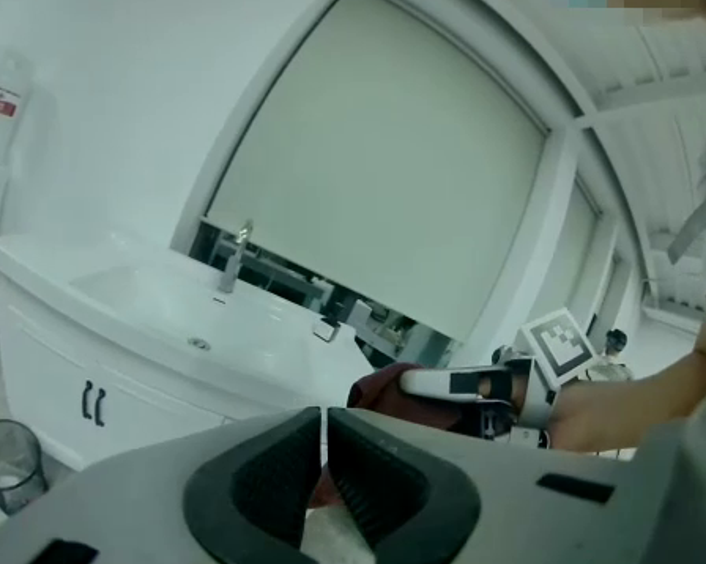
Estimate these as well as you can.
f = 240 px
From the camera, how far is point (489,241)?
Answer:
Its depth is about 127.6 cm.
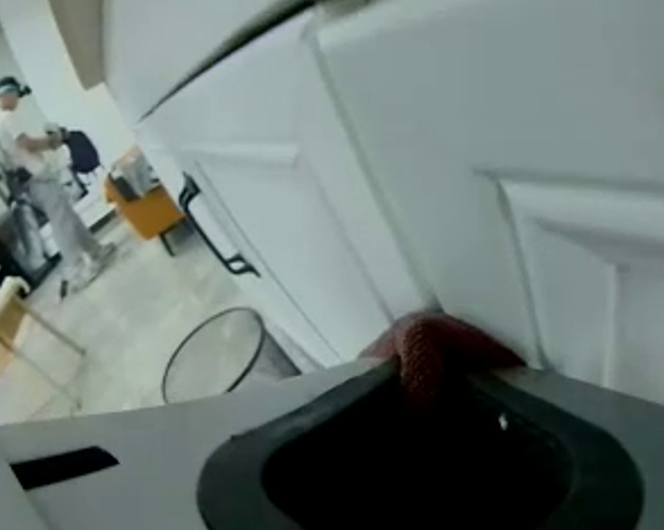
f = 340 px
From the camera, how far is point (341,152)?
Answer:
Its depth is about 7.9 cm.
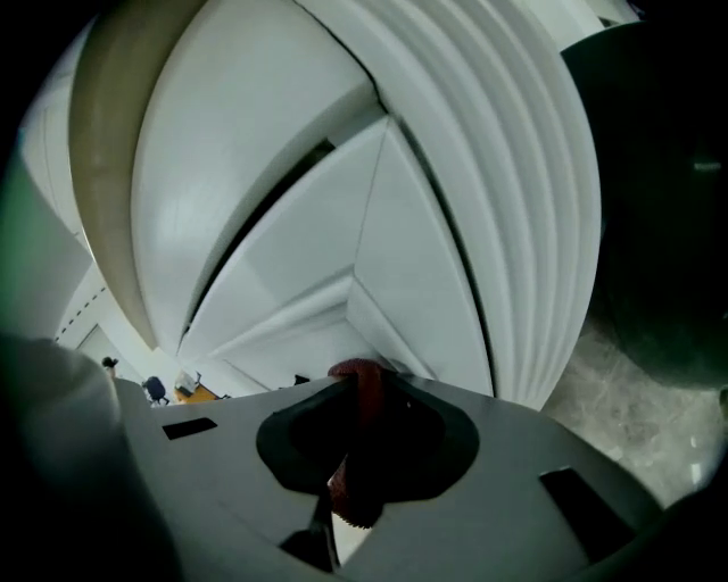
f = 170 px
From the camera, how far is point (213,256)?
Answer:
Its depth is about 6.5 cm.
